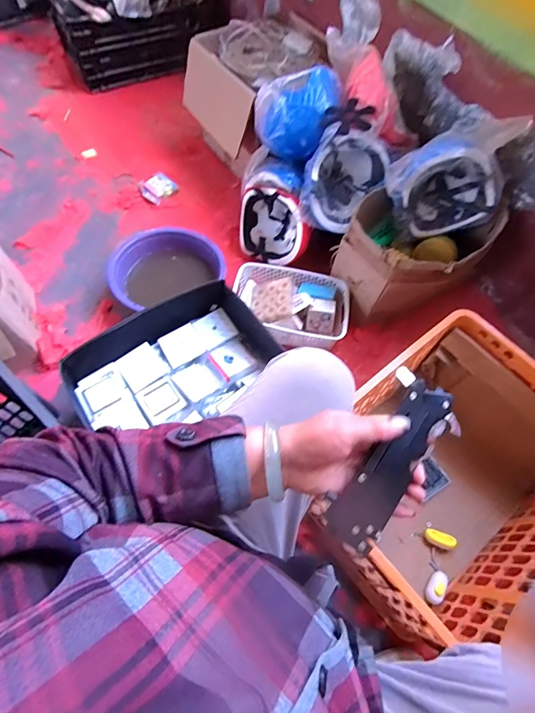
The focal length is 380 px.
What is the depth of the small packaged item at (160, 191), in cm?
128.8
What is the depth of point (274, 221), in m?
1.06
